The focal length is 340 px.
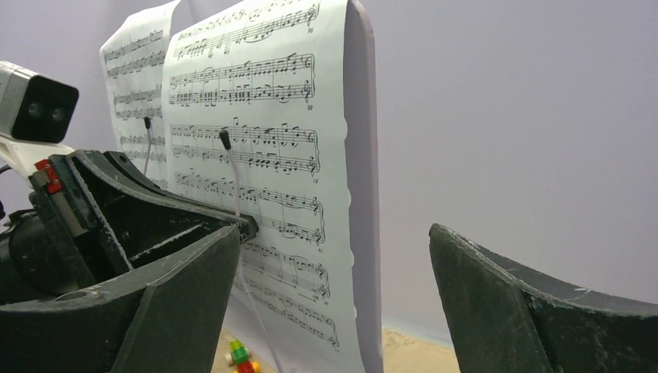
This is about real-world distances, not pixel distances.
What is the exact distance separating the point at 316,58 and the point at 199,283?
129 mm

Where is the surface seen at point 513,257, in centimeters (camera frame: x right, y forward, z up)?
(35.7, 67.2, -13.3)

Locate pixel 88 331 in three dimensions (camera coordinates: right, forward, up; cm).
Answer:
(-4.4, 5.9, -2.5)

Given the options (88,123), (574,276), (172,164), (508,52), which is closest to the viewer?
(172,164)

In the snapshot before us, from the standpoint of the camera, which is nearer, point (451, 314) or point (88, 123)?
point (451, 314)

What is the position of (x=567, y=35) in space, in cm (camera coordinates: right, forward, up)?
(34.8, 49.8, 23.3)

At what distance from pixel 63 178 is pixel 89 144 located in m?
0.690

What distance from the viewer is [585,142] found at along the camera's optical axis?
53.8 centimetres

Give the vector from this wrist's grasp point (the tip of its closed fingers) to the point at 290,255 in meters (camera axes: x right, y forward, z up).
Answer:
(-0.027, 0.069, -0.015)

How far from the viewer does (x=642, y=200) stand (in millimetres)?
529

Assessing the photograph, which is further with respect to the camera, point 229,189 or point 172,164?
point 172,164

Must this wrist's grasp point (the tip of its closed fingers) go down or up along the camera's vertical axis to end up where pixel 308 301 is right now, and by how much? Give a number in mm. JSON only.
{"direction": "down", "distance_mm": 46}

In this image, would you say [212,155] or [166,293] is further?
[212,155]

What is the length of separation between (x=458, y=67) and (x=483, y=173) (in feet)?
0.662

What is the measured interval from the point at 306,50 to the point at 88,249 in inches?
7.00

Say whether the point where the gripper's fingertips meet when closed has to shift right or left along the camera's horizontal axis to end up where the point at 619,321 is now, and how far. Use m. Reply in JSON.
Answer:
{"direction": "right", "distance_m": 0.044}

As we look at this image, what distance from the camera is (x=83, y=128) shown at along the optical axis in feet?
2.455

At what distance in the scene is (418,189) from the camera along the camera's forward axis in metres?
0.729

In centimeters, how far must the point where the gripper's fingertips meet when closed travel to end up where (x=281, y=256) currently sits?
8.4

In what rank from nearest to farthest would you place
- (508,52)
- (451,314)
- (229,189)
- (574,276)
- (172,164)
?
(451,314) < (229,189) < (172,164) < (508,52) < (574,276)

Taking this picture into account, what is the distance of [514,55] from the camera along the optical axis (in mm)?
543

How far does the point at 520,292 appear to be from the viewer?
0.076m

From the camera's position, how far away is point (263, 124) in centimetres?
21.7

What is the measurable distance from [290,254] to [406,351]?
2.348ft

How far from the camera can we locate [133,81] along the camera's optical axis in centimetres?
37.9

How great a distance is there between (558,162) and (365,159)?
536 millimetres

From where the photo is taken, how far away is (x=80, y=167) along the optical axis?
0.205 m
